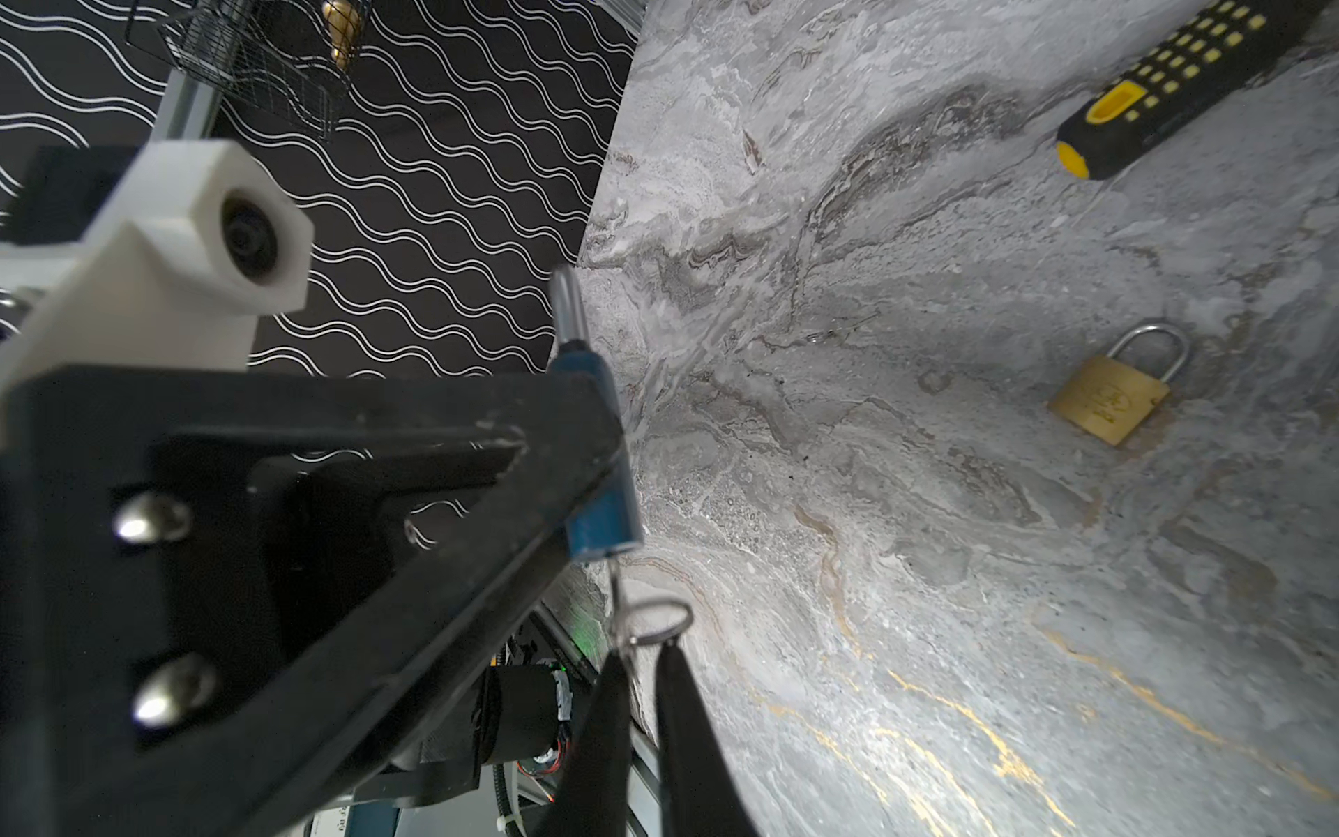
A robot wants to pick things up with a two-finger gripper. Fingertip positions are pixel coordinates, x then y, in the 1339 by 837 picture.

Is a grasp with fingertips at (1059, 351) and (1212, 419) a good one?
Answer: Yes

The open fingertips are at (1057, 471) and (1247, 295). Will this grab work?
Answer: Yes

